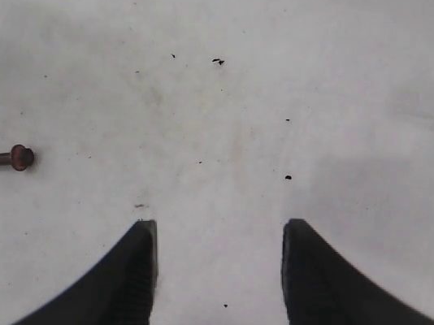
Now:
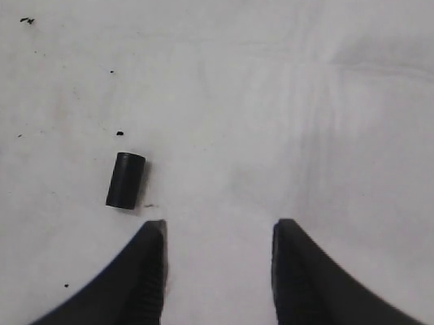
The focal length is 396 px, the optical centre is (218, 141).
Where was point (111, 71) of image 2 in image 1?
[287, 119]
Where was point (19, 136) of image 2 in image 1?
[199, 162]
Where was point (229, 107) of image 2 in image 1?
[394, 172]
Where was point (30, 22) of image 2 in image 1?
[220, 63]
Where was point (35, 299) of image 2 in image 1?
[196, 312]
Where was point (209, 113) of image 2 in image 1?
[374, 174]
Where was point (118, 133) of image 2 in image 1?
[286, 177]
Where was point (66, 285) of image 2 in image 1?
[225, 305]
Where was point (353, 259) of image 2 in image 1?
out of view
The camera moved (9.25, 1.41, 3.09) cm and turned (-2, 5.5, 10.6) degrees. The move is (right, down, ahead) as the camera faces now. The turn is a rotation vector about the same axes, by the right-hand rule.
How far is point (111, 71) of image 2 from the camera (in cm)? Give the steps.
Match in image 1: (287, 119)
Lens distortion: small
With the camera's turn undone = (287, 119) rotated by (2, -5.5, -10.6) degrees = (242, 97)
Shift in x = 242 - 111 = 131 px
Pixels from centre = 242 - 218 = 24 px
Depth = (focal length * move right - pixels from centre * move ahead) / shift = (396 * 9.25 - 24 * 3.09) / 131 = (3663 - 74.16) / 131 = 3588.84 / 131 = 27.4 cm
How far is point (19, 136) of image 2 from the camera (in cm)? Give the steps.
Match in image 1: (199, 162)
Lens distortion: small
With the camera's turn undone = (199, 162) rotated by (2, -5.5, -10.6) degrees = (164, 155)
Shift in x = 164 - 19 = 145 px
Pixels from centre = 164 - 218 = -54 px
Depth = (focal length * move right - pixels from centre * move ahead) / shift = (396 * 9.25 - (-54) * 3.09) / 145 = (3663 - (-166.86)) / 145 = 3829.86 / 145 = 26.4 cm
